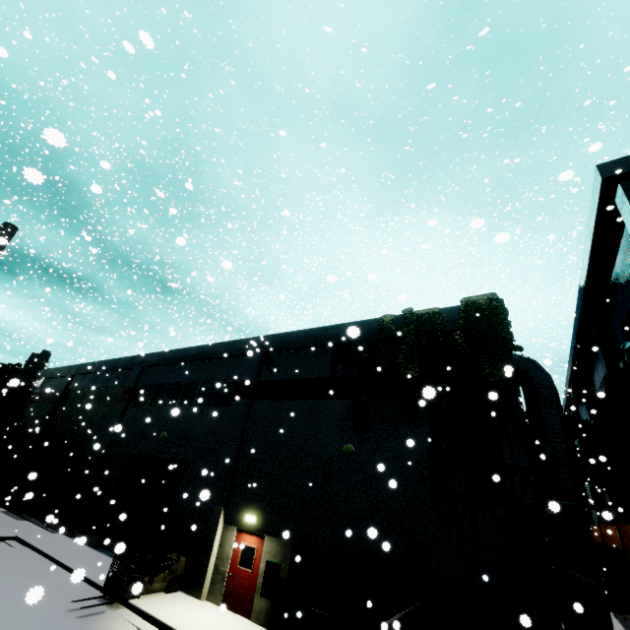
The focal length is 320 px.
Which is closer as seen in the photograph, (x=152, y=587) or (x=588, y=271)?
(x=152, y=587)

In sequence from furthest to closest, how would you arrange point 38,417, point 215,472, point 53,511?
point 38,417 > point 53,511 > point 215,472

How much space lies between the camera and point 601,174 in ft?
36.4

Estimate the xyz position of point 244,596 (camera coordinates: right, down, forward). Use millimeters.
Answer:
(-2487, 9933, 11133)

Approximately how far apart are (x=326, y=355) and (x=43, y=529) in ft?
67.5

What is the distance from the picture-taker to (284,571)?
10781 millimetres

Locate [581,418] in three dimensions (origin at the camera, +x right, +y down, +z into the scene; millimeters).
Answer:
(25848, 10081, 30578)

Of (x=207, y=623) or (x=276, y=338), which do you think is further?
(x=276, y=338)

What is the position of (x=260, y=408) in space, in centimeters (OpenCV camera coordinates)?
(-257, 438, 1484)

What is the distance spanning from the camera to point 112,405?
72.9ft

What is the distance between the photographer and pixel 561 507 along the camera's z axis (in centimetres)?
878

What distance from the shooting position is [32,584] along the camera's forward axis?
11.5 meters

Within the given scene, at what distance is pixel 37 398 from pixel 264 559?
29.1 m

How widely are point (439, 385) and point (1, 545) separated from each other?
850 inches

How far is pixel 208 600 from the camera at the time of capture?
11695 millimetres

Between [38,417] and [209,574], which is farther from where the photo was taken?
[38,417]

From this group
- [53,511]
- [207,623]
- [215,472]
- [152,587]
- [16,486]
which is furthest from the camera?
[16,486]

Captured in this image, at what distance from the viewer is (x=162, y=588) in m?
11.7

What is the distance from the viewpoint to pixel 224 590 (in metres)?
11.6

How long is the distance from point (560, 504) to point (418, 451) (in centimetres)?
388

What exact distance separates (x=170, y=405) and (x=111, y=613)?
32.2ft

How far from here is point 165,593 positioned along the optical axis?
11750 mm

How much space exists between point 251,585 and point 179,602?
262 centimetres
